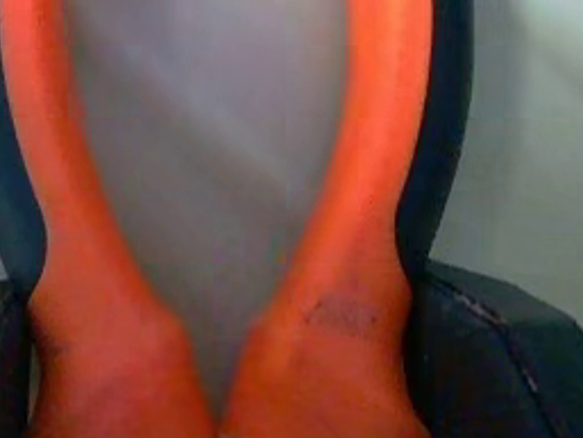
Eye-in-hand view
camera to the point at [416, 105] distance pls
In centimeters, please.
Close to 9.5 cm.
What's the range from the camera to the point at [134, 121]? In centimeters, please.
The depth is 10.7 cm.
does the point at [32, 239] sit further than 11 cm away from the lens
No
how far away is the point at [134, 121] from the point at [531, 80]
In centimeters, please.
4.9 cm
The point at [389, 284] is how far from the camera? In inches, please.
The depth is 3.6 in.
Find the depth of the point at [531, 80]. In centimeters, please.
The depth is 11.6 cm.
